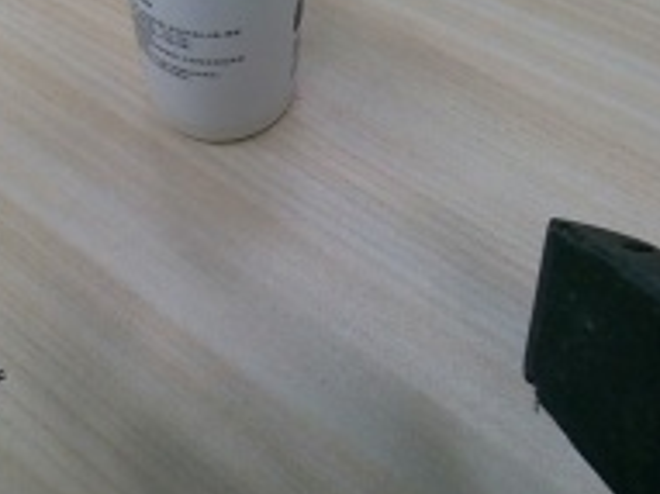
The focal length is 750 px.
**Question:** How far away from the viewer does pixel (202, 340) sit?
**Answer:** Approx. 13.1 cm.

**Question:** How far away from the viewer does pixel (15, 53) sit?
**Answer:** Approx. 15.4 cm.

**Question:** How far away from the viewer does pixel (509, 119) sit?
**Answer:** Approx. 15.9 cm.

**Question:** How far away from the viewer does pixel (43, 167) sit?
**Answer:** Approx. 14.3 cm.

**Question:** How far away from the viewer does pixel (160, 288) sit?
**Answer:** Approx. 13.5 cm.

